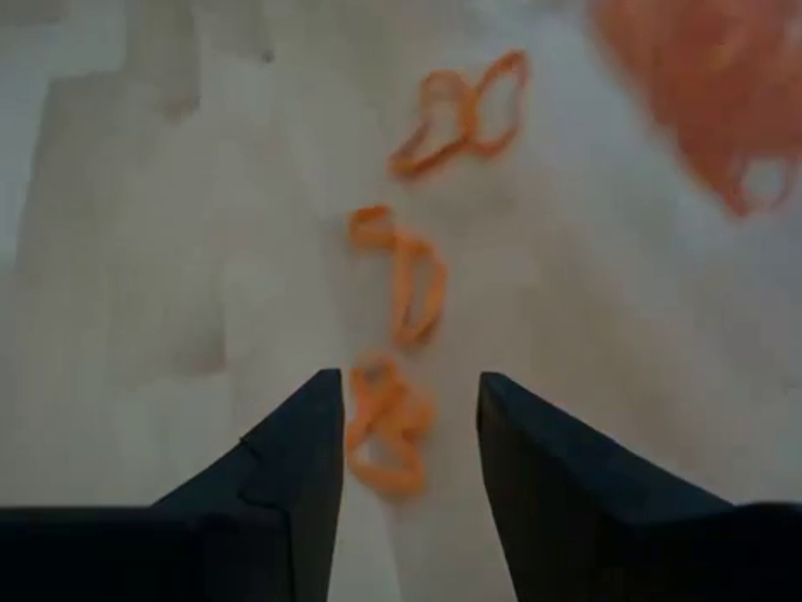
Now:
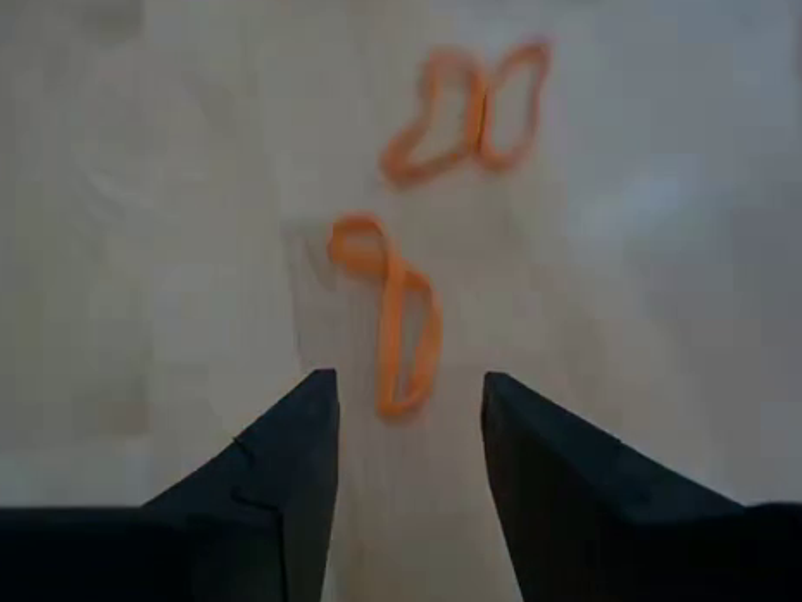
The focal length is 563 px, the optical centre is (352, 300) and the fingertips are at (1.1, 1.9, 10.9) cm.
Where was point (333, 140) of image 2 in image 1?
[349, 155]
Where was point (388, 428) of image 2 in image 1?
[407, 354]
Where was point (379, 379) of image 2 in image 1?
[395, 320]
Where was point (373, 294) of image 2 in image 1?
[386, 261]
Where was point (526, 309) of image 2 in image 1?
[516, 257]
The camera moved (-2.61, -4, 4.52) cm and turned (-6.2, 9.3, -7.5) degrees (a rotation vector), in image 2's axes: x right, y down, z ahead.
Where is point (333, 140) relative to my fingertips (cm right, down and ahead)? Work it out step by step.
In image 1: (349, 155)
Lens distortion: small
Corrected for the turn = (349, 155) rotated by (6.2, -9.3, 7.5) degrees = (279, 81)
Disparity in y = 81 − 140 = -59 px
Pixels from centre = 81 − 300 = -219 px
Depth = (focal length × move down − pixels from centre × move ahead) / disparity = (563 × (-4) − (-219) × 4.52) / (-59) = (-2252 − (-989.88)) / (-59) = -1262.12 / (-59) = 21.4 cm
Right of the camera = (x − centre x) × depth / focal length = (333 − 352) × 21.4 / 563 = -0.7 cm
Down from the camera = (y − centre y) × depth / focal length = (140 − 300) × 21.4 / 563 = -6.1 cm
From the fingertips = (right, down, depth) − fingertips = (-0.7, -6.1, 21.4) − (1.1, 1.9, 10.9) = (-1.8, -8.0, 10.5) cm
Would the fingertips close on that exact spot? no
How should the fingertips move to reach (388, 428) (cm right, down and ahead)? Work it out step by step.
In image 1: (407, 354)
Lens distortion: small
Corrected for the turn = (407, 354) rotated by (6.2, -9.3, 7.5) degrees = (312, 294)
Disparity in y = 294 − 428 = -134 px
Pixels from centre = 294 − 300 = -6 px
Depth = (focal length × move down − pixels from centre × move ahead) / disparity = (563 × (-4) − (-6) × 4.52) / (-134) = (-2252 − (-27.12)) / (-134) = -2224.88 / (-134) = 16.6 cm
Right of the camera = (x − centre x) × depth / focal length = (388 − 352) × 16.6 / 563 = 1.1 cm
Down from the camera = (y − centre y) × depth / focal length = (428 − 300) × 16.6 / 563 = 3.8 cm
From the fingertips = (right, down, depth) − fingertips = (1.1, 3.8, 16.6) − (1.1, 1.9, 10.9) = (0.0, 1.9, 5.7) cm
Would the fingertips close on that exact spot? no
